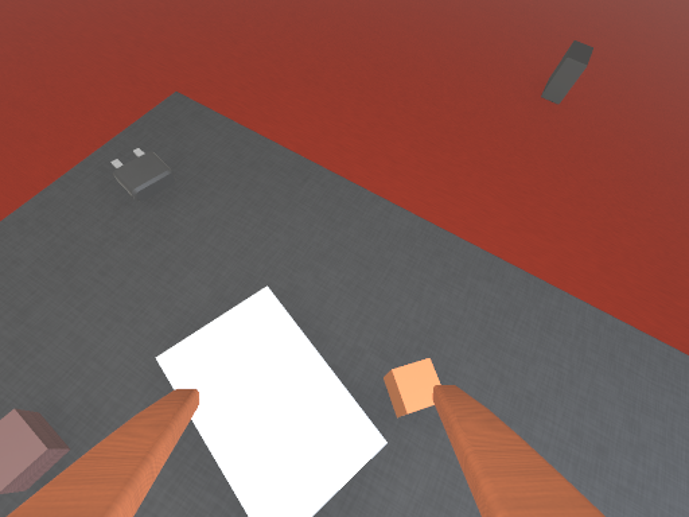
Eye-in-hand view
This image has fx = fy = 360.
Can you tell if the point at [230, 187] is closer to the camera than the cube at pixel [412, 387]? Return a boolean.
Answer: false
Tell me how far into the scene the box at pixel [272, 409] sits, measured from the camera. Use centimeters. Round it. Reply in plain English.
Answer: Around 23 centimeters.
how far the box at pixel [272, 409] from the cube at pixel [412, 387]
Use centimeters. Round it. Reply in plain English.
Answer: Best guess: 10 centimeters.
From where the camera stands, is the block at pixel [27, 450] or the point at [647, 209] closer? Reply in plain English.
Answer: the block at pixel [27, 450]
